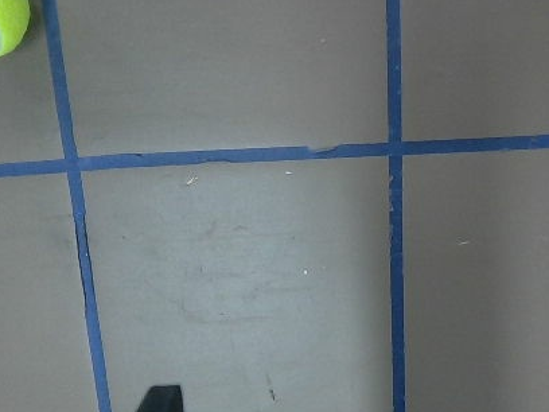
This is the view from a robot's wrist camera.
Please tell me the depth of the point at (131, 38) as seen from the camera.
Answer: Approx. 462 millimetres.
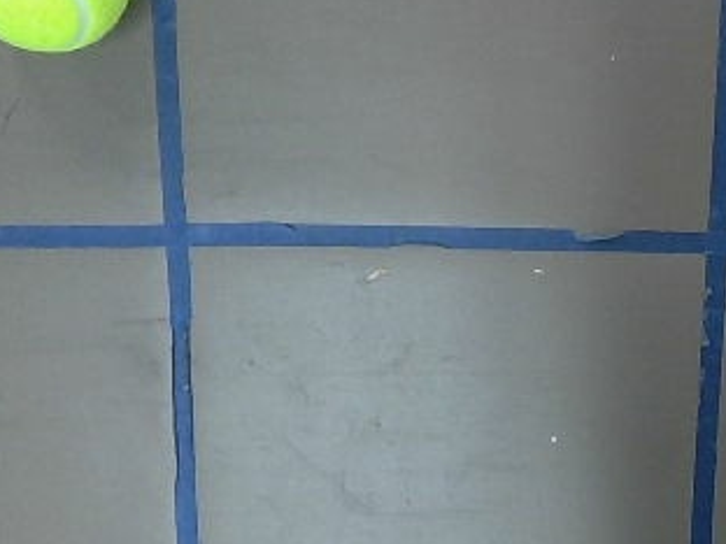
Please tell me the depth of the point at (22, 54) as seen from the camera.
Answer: Approx. 497 millimetres.
